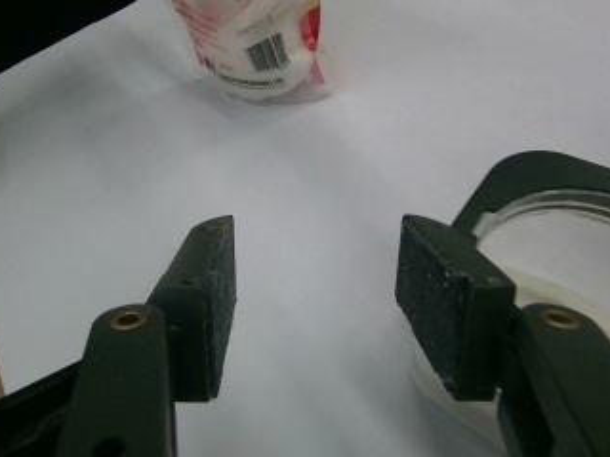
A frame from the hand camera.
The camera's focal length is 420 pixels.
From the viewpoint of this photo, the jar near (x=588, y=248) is 20 cm away.
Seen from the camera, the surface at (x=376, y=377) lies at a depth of 18 cm.
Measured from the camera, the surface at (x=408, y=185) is 24 cm away.
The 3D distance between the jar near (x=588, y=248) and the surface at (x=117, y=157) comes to 30 cm.
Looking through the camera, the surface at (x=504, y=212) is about 13 cm away.
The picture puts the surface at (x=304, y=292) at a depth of 21 cm.
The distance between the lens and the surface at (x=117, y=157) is 30 cm.
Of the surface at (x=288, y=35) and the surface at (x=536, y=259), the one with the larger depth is the surface at (x=288, y=35).
